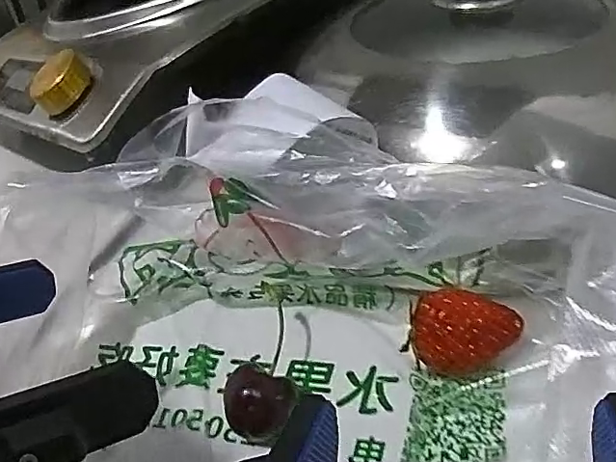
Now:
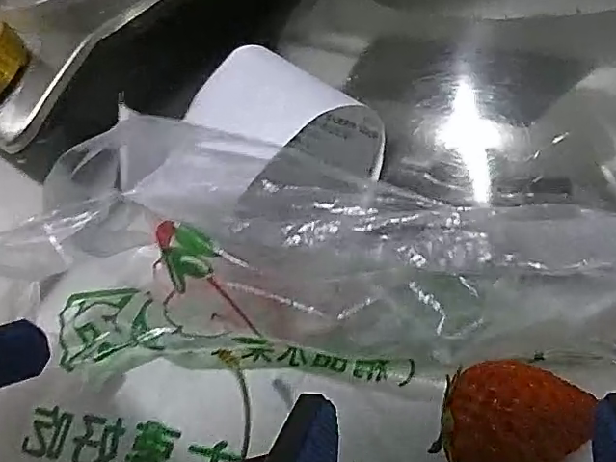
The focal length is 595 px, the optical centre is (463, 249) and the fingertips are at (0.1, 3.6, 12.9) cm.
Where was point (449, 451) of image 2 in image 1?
[416, 350]
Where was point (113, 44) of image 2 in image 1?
[164, 74]
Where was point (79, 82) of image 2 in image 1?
[138, 102]
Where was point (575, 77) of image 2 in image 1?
[520, 104]
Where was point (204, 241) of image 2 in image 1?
[245, 190]
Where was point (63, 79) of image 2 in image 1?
[126, 99]
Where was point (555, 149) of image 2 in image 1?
[502, 152]
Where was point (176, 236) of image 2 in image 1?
[224, 187]
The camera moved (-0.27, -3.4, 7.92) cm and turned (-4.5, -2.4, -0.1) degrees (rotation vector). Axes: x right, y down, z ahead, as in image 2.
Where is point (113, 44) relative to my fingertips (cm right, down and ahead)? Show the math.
Match in image 1: (164, 74)
Lens distortion: too large to triangulate
Depth by eye ≈ 22.0 cm
Right of the camera ≈ -15.6 cm
Down from the camera ≈ -9.1 cm
Offset = (right, down, depth) - fingertips = (-15.6, -9.1, 22.0) - (0.1, 3.6, 12.9) = (-15.7, -12.7, 9.1) cm
Is that point where the fingertips would close? no
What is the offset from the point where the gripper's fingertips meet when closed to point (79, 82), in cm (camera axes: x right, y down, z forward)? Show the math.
Match in image 1: (138, 102)
Lens distortion: too large to triangulate
Depth by eye ≈ 21.0 cm
Right of the camera ≈ -16.5 cm
Down from the camera ≈ -7.2 cm
Offset = (right, down, depth) - fingertips = (-16.5, -7.2, 21.0) - (0.1, 3.6, 12.9) = (-16.6, -10.8, 8.1) cm
Is that point where the fingertips would close? no
